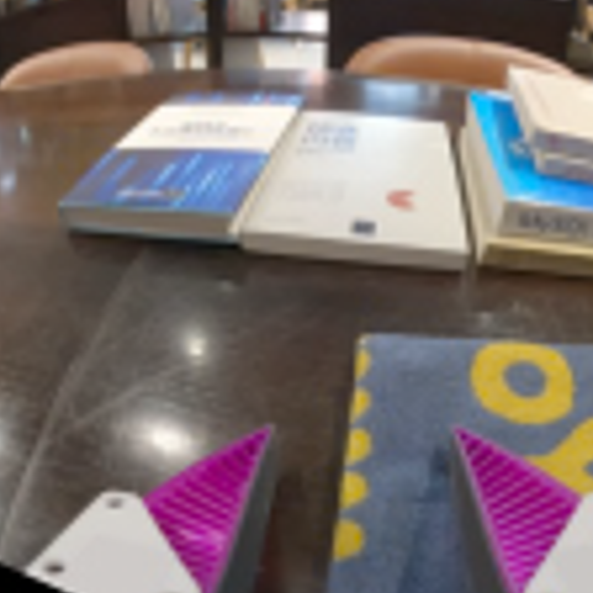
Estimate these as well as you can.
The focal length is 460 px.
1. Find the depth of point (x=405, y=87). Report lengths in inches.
Point (x=405, y=87) sits about 21.6 in away.
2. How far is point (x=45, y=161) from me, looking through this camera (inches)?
Approximately 17.3 in.
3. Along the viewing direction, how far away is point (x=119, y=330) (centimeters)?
Point (x=119, y=330) sits about 26.4 cm away.
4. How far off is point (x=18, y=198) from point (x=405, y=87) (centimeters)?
About 48.1 cm apart.
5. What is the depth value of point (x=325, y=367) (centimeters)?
Somewhere near 24.1 cm.
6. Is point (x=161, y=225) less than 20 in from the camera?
yes
